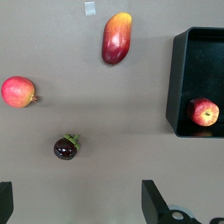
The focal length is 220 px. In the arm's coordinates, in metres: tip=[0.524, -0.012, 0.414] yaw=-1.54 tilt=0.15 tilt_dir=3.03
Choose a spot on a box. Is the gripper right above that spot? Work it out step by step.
Box: pixel (175, 86)
Spot straight below the gripper: (91, 88)
Gap right in the picture ≈ 0.197 m
Gap up in the picture ≈ 0.011 m
Picture right, in the arm's axes = (cos(yaw), sin(yaw)) = (cos(-1.54), sin(-1.54)) = (0.031, -1.000)
Picture up, in the arm's axes = (-sin(yaw), cos(yaw)) = (1.000, 0.031)
Move = gap right × picture right + gap up × picture up = 0.197 × (0.031, -1.000) + 0.011 × (1.000, 0.031) = (0.017, -0.197) m
New position = tip + move = (0.524, -0.012) + (0.017, -0.197) = (0.541, -0.209) m
Distance to move = √(0.017² + (-0.197)²) = 0.198 m
Lined up (within 0.02 m)? 0.198 ≥ 0.02, so no
